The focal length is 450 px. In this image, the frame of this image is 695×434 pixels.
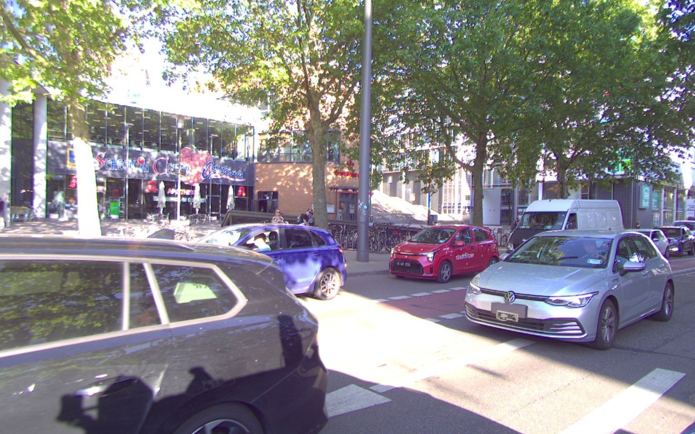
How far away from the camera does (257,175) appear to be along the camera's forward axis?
46.1 meters

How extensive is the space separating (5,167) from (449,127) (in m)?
26.8

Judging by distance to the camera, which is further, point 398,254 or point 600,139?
point 600,139

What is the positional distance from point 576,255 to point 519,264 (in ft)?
5.24

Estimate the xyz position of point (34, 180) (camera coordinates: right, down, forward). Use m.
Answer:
(-23.57, -2.63, 32.65)

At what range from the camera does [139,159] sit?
38.6 m

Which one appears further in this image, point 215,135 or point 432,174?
point 215,135

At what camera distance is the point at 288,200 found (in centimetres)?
4495

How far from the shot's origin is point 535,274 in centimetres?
606

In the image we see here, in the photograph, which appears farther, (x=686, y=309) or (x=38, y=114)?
(x=38, y=114)

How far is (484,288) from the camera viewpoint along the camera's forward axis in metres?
6.27

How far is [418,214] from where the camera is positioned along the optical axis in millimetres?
68360

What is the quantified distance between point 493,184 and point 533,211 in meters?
57.5

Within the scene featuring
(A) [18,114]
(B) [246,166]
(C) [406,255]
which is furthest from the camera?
(B) [246,166]

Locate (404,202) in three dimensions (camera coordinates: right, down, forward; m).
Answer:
(9.18, -2.25, 74.45)

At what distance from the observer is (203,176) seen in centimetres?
4252

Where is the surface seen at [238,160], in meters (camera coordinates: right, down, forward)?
(-11.04, -5.49, 44.88)

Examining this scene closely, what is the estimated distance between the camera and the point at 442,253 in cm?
1166

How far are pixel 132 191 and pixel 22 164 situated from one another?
8.21 meters

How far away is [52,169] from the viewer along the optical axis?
112ft

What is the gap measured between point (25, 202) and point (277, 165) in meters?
21.6

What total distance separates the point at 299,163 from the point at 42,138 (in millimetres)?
21839

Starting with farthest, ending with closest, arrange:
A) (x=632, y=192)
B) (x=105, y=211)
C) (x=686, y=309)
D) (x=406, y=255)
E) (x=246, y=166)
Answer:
(x=632, y=192), (x=246, y=166), (x=105, y=211), (x=406, y=255), (x=686, y=309)
